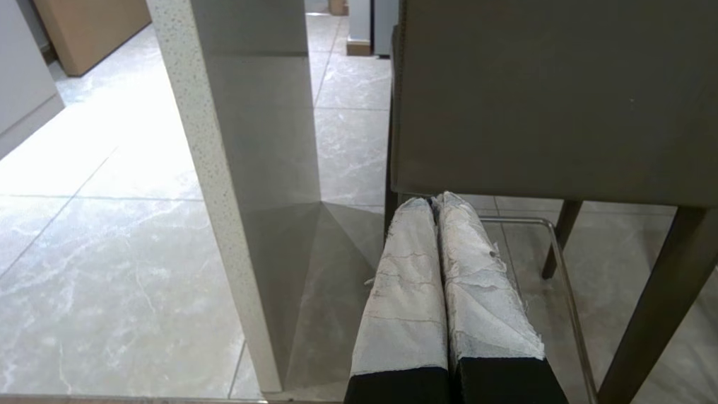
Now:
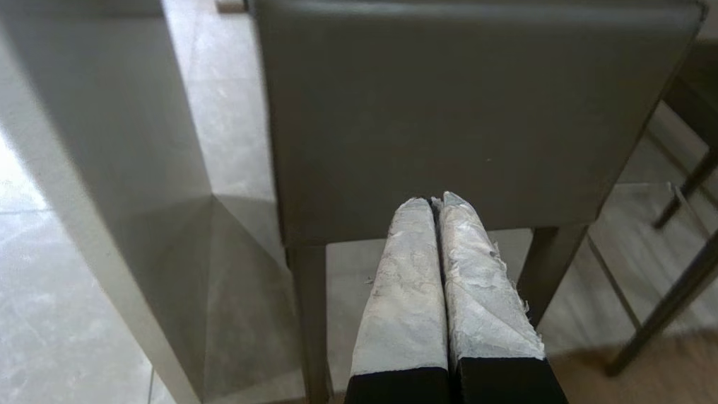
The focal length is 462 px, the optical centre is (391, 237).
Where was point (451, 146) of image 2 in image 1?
[589, 76]
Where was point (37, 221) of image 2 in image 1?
[168, 208]
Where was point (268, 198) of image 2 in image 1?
[373, 210]
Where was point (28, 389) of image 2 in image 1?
[133, 348]
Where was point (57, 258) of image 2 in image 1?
[178, 240]
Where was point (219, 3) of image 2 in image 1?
[350, 45]
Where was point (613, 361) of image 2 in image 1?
out of view
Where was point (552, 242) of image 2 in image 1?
[696, 232]
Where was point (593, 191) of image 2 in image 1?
out of view
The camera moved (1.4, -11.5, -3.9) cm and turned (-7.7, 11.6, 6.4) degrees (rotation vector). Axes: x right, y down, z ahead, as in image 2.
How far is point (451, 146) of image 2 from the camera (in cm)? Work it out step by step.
Same point in image 1: (589, 76)
Lens distortion: small
Without the rotation = (589, 76) rotated by (7.7, -11.6, -6.4) degrees = (472, -2)
Disparity in y = -2 - 146 = -148 px
Pixels from centre = -2 - 237 = -239 px
Depth = (focal length * move down - pixels from centre * move ahead) / disparity = (462 * (-11.5) - (-239) * (-3.9)) / (-148) = (-5313 - 932.1) / (-148) = -6245.1 / (-148) = 42.2 cm
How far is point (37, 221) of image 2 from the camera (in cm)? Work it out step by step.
Same point in image 1: (168, 208)
Lens distortion: small
Without the rotation = (168, 208) rotated by (7.7, -11.6, -6.4) degrees = (27, 171)
Disparity in y = 171 - 221 = -50 px
Pixels from centre = 171 - 237 = -66 px
Depth = (focal length * move down - pixels from centre * move ahead) / disparity = (462 * (-11.5) - (-66) * (-3.9)) / (-50) = (-5313 - 257.4) / (-50) = -5570.4 / (-50) = 111.4 cm
